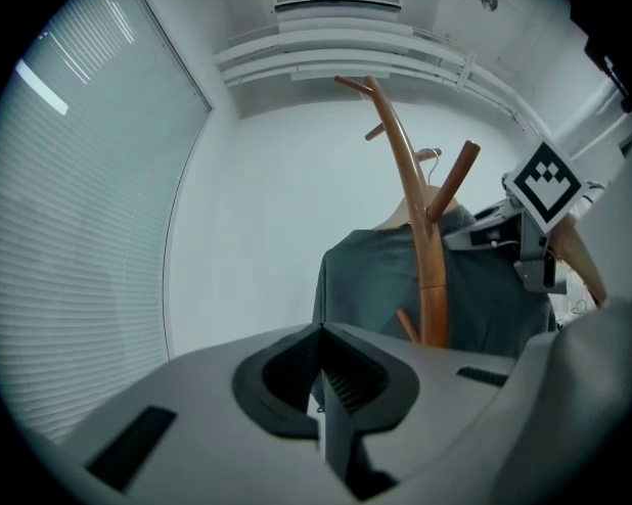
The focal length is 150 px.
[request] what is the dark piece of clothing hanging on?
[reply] it's on a hanger hooked on the wooden coat stand.
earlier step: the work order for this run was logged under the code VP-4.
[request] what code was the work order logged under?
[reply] it was logged under VP-4.
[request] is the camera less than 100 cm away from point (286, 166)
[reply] Yes
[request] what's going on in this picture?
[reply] a gripper is facing a wooden coat stand with a dark garment on a hanger, in a white room with blinds on the left and another device with a black and white marker on the right.
